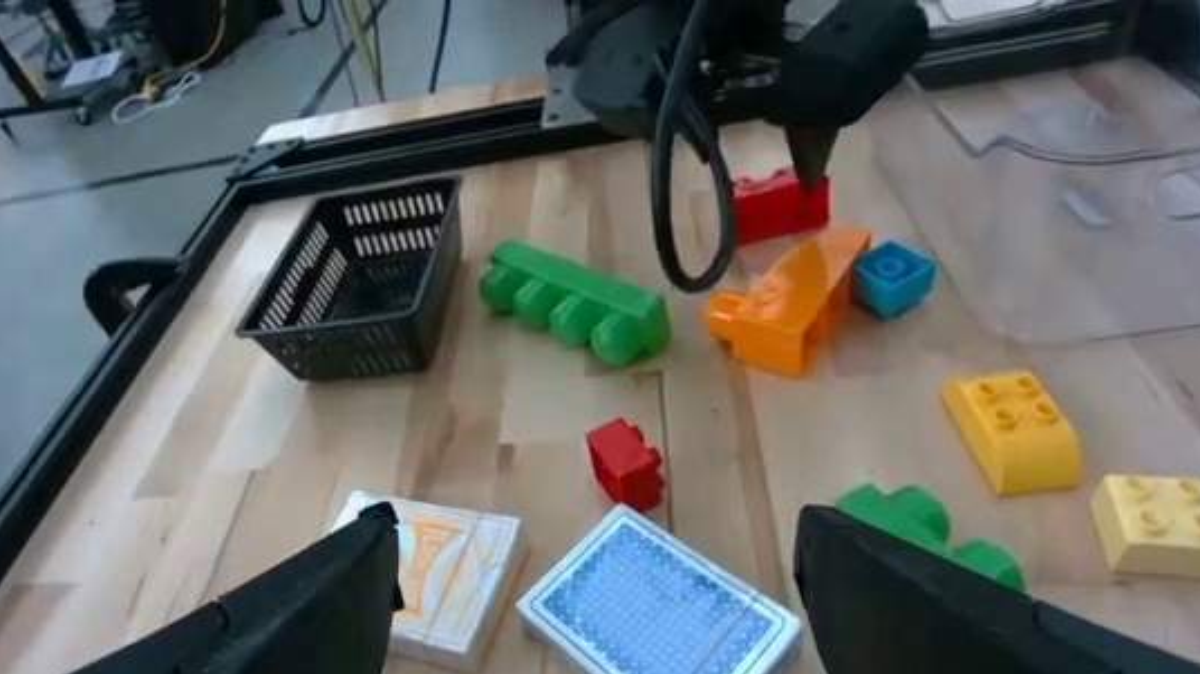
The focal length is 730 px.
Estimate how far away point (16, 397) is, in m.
2.18
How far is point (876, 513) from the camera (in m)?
0.27
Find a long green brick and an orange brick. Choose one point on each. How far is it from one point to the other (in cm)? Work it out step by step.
Long green brick: pixel (607, 314), depth ≈ 40.0 cm
Orange brick: pixel (777, 321), depth ≈ 36.1 cm
Difference in the image plane ≈ 8.1 cm
Depth difference = 40.0 - 36.1 = 3.9 cm
Straight-line distance = sqrt(difference in the image plane^2 + depth difference^2) = sqrt(8.1^2 + 3.9^2) = 9.0 cm
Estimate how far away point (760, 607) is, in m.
0.27
